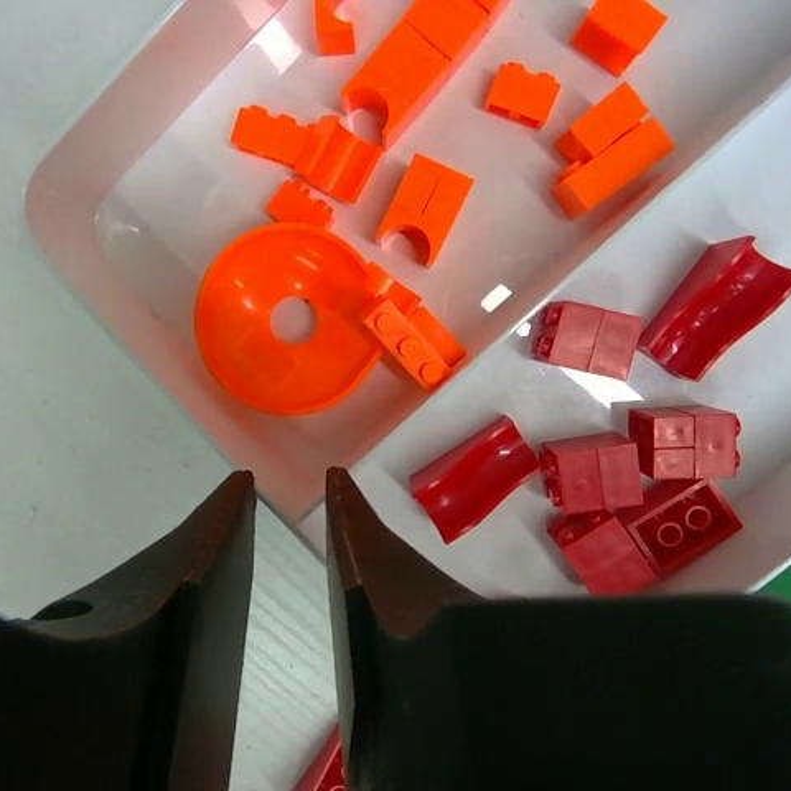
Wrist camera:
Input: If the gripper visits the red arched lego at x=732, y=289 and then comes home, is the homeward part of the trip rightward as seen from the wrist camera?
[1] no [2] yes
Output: [1]
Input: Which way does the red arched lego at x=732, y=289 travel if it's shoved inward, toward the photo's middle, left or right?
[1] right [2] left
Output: [2]
